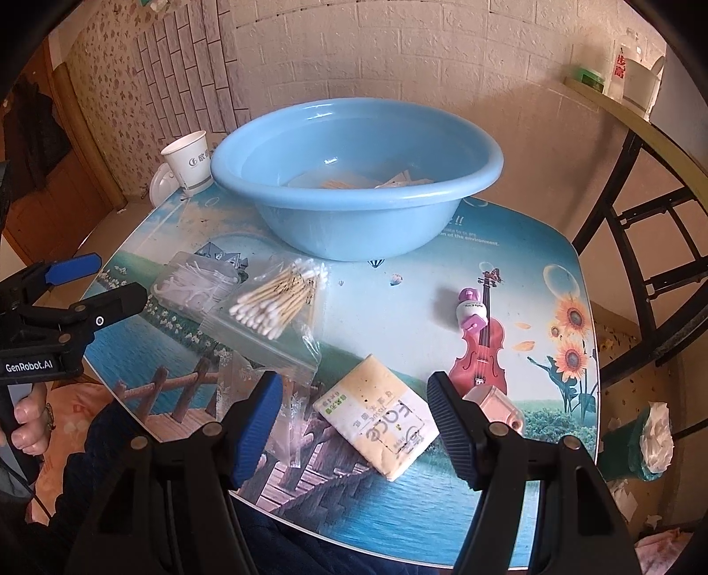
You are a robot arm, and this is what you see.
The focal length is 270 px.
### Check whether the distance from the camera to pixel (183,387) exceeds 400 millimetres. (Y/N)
N

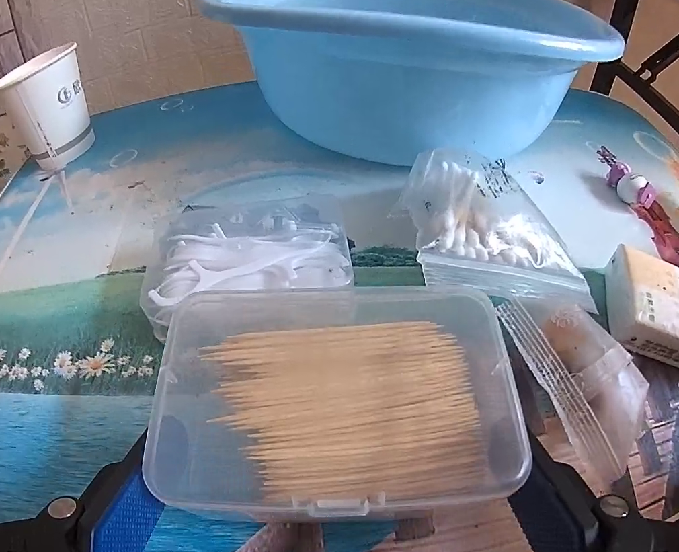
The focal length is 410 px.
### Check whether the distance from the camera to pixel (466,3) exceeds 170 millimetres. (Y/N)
Y

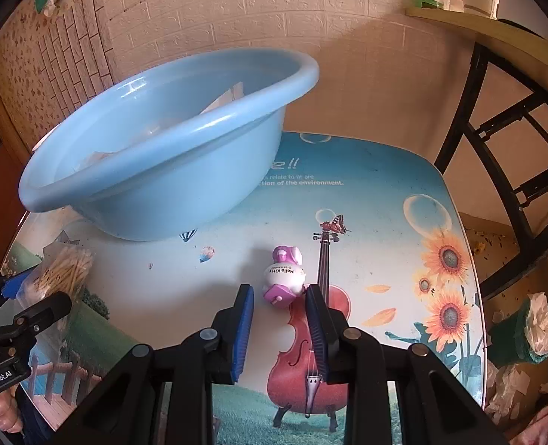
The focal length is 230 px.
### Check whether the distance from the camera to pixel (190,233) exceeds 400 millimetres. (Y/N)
N

